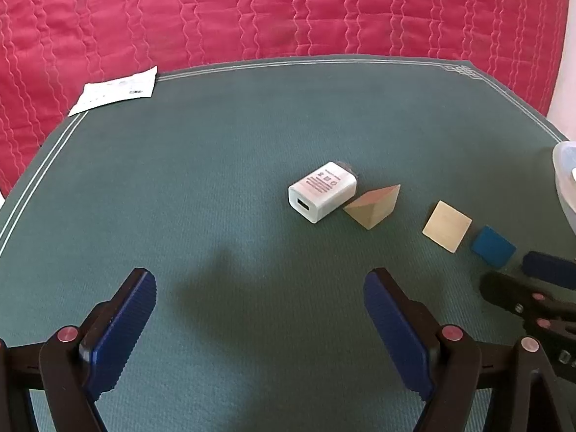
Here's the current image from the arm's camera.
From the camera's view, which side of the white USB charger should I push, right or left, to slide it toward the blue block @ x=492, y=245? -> Left
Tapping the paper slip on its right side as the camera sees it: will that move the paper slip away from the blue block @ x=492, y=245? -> Yes
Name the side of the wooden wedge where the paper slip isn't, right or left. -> Right
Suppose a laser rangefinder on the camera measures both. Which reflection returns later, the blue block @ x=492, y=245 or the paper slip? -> The paper slip
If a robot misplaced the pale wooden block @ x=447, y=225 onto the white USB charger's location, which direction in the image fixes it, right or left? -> Right
